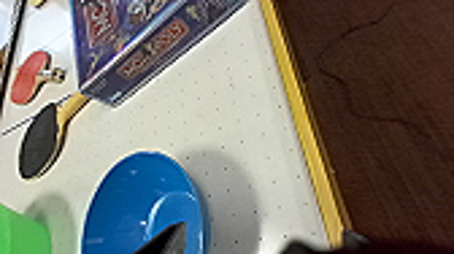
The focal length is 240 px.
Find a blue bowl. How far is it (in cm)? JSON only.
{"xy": [147, 198], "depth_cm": 27.9}
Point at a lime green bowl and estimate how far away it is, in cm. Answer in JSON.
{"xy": [25, 233], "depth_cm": 32.9}
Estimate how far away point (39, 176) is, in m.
0.433
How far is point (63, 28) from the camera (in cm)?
55.1
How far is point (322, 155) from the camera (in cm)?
21.3
